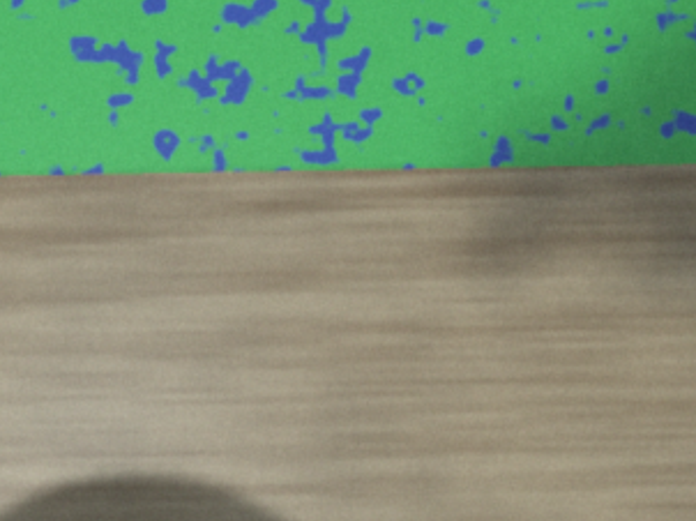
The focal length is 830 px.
<question>Tell me how far into the scene the spot at pixel (x=54, y=26) sits, measured from the camera. Answer in a sentence.</question>
<answer>The spot at pixel (x=54, y=26) appears at a camera distance of 10.9 inches.</answer>
<question>Tell me how far into the scene the spot at pixel (x=134, y=326) sits, measured from the camera. Answer in a sentence.</question>
<answer>The spot at pixel (x=134, y=326) appears at a camera distance of 11.0 inches.</answer>
<question>Tell me how far into the scene the spot at pixel (x=436, y=296) sits, measured from the camera. Answer in a sentence.</question>
<answer>The spot at pixel (x=436, y=296) appears at a camera distance of 10.9 inches.</answer>
<question>Tell me how far into the scene the spot at pixel (x=561, y=282) sits, measured from the camera. Answer in a sentence.</question>
<answer>The spot at pixel (x=561, y=282) appears at a camera distance of 10.8 inches.</answer>
<question>Tell me how far into the scene the spot at pixel (x=353, y=365) sits, measured from the camera. Answer in a sentence.</question>
<answer>The spot at pixel (x=353, y=365) appears at a camera distance of 10.9 inches.</answer>
<question>How far apart, point to point, are the spot at pixel (x=134, y=326) and the spot at pixel (x=436, y=296)? Answer in a sentence.</question>
<answer>The real-world distance between the spot at pixel (x=134, y=326) and the spot at pixel (x=436, y=296) is approximately 4.0 inches.</answer>
